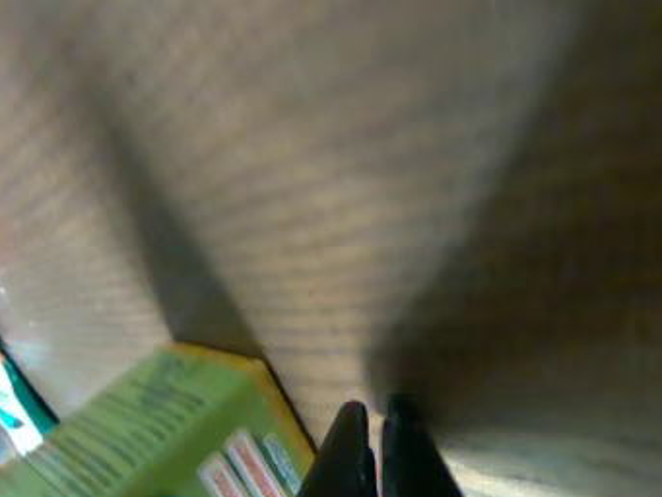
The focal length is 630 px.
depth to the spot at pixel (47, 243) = 171 mm
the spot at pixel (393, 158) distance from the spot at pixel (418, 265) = 14 mm
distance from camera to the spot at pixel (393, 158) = 68 mm
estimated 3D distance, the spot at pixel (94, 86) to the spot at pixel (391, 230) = 60 mm
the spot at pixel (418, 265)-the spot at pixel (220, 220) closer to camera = The spot at pixel (418, 265)
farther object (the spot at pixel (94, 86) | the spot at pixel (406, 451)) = The spot at pixel (94, 86)
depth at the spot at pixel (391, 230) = 74 mm
